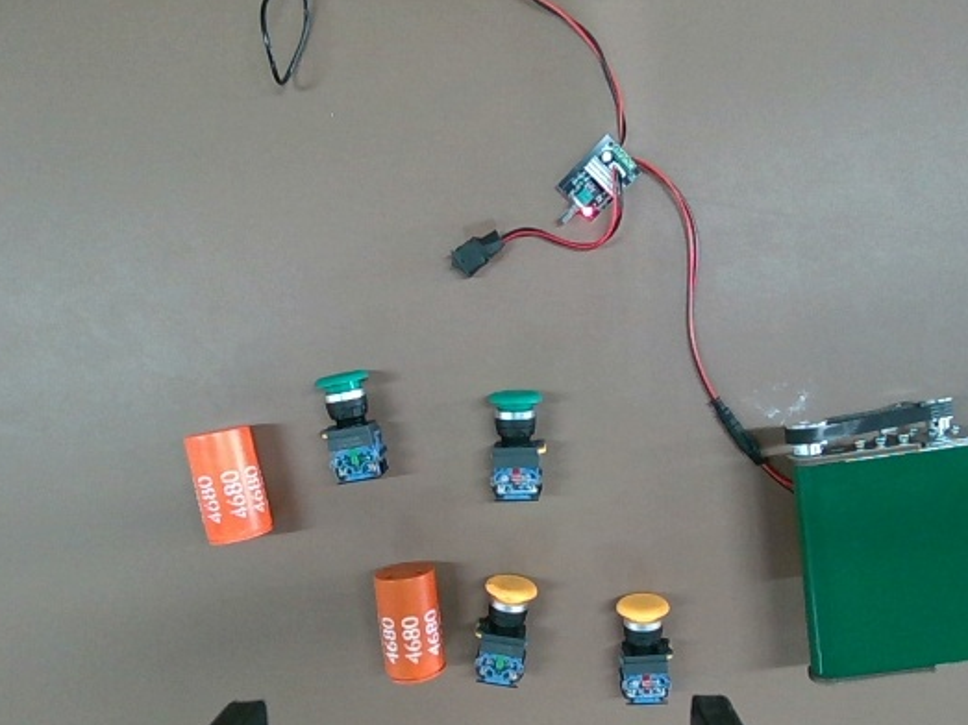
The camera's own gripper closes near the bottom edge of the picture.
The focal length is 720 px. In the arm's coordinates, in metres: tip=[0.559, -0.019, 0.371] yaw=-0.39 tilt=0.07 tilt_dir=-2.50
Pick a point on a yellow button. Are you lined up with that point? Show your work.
Yellow button: at (637, 607)
Going straight down, the gripper lands at: (533, 458)
Gap right in the image ≈ 0.075 m
Gap up in the image ≈ -0.113 m
Image right, in the arm's axes = (cos(yaw), sin(yaw)) = (cos(-0.39), sin(-0.39)) = (0.925, -0.380)
Image up, in the arm's axes = (-sin(yaw), cos(yaw)) = (0.380, 0.925)
Move = gap right * image right + gap up * image up = 0.075 * (0.925, -0.380) + (-0.113) * (0.380, 0.925) = (0.026, -0.133) m
New position = tip + move = (0.559, -0.019) + (0.026, -0.133) = (0.585, -0.152) m
Distance to move = sqrt(0.026^2 + (-0.133)^2) = 0.136 m
Lined up (within 0.02 m)? 0.136 >= 0.02, so no
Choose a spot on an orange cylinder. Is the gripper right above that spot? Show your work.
Orange cylinder: at (406, 585)
Going straight down, the gripper lands at: (533, 458)
Gap right in the image ≈ -0.093 m
Gap up in the image ≈ -0.089 m
Image right, in the arm's axes = (cos(yaw), sin(yaw)) = (cos(-0.39), sin(-0.39)) = (0.925, -0.380)
Image up, in the arm's axes = (-sin(yaw), cos(yaw)) = (0.380, 0.925)
Move = gap right * image right + gap up * image up = -0.093 * (0.925, -0.380) + (-0.089) * (0.380, 0.925) = (-0.120, -0.047) m
New position = tip + move = (0.559, -0.019) + (-0.120, -0.047) = (0.439, -0.066) m
Distance to move = sqrt((-0.120)^2 + (-0.047)^2) = 0.129 m
Lined up (within 0.02 m)? 0.129 >= 0.02, so no
